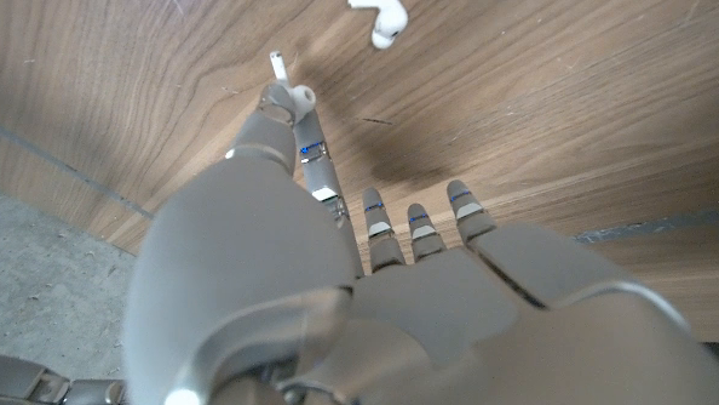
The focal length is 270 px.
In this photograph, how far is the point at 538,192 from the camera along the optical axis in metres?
0.218

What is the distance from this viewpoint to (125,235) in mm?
463

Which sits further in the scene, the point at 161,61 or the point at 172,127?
the point at 172,127

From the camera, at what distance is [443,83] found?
0.170 meters

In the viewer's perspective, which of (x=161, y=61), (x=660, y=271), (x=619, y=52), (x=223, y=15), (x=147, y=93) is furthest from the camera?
(x=660, y=271)

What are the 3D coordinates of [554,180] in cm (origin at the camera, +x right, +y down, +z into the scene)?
(14.8, -1.6, 20.7)

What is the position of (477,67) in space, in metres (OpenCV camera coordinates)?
(0.069, -0.073, 0.159)

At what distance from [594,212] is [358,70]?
216 millimetres

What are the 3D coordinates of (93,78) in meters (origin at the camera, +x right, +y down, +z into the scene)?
(-0.220, -0.094, 0.220)

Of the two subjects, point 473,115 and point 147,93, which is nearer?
point 473,115

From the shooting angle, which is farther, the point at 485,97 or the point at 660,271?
the point at 660,271

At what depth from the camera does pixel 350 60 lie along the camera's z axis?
0.170 metres

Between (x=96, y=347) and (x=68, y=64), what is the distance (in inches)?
18.72

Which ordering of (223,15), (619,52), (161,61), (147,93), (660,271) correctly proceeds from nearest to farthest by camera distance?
(619,52) → (223,15) → (161,61) → (147,93) → (660,271)

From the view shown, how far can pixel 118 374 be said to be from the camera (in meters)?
0.476

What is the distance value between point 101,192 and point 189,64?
29.5 cm

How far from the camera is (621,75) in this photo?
5.86 inches

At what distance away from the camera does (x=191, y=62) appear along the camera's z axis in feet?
0.632

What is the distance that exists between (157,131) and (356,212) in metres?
0.204

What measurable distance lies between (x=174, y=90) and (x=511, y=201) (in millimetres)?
290

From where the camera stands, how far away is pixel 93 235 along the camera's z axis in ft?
1.614

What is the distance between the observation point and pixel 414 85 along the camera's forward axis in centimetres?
17.4

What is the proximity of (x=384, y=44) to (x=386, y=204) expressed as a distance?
13.9cm
